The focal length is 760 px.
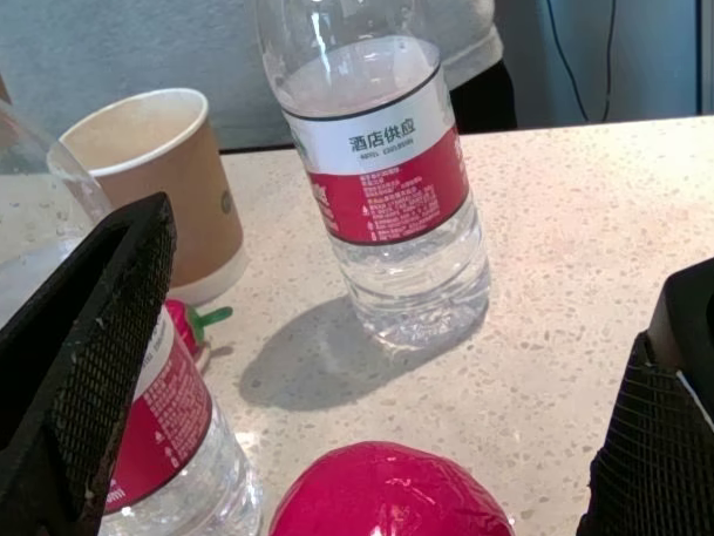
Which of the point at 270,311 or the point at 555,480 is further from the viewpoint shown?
the point at 270,311

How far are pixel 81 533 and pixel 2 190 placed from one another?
120 millimetres

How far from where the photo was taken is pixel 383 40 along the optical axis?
0.868 feet

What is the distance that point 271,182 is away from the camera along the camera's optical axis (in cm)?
49.6

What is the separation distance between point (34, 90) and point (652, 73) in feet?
4.316

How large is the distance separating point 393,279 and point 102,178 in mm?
145

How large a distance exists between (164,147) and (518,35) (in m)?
1.324

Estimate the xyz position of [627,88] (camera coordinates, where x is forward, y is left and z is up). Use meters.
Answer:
(1.582, -0.578, 0.383)

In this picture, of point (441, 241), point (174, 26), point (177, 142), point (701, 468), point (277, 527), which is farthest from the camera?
point (174, 26)

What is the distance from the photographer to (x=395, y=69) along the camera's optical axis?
268 mm

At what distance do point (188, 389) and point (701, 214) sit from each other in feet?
0.831

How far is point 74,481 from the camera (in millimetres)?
94

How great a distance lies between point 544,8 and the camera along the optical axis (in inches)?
59.77

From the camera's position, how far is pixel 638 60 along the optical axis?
5.050 feet

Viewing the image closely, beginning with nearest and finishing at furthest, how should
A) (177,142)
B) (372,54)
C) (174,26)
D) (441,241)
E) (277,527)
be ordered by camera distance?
(277,527) < (372,54) < (441,241) < (177,142) < (174,26)

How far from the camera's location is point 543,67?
5.236 ft

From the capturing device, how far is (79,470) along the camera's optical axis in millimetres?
96

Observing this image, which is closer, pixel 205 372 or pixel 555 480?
pixel 555 480

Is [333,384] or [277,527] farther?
[333,384]

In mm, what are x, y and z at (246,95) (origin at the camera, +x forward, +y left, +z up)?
(576, 83, 130)

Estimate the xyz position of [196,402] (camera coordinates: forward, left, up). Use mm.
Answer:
(245, 51, -43)

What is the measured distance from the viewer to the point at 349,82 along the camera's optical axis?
0.874 feet

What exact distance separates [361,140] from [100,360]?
18.4cm
